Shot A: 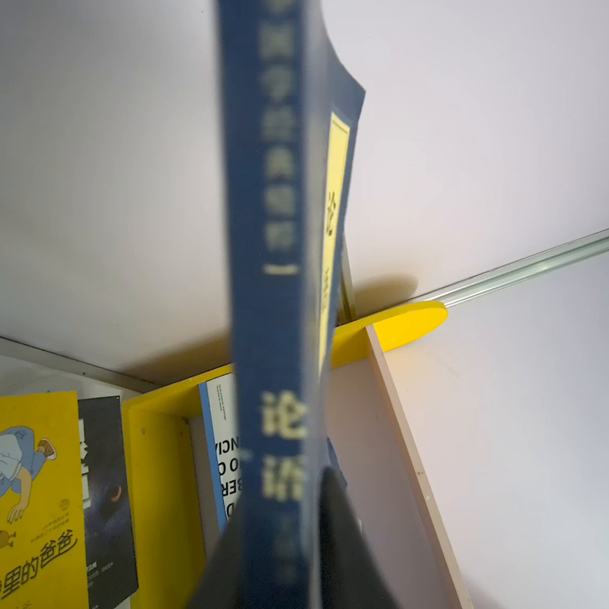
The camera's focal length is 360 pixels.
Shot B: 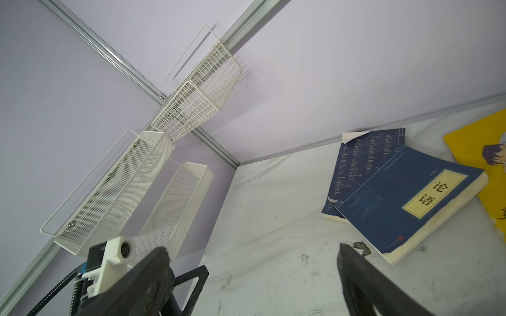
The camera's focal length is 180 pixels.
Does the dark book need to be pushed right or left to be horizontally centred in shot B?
left
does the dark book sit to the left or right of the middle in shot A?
left
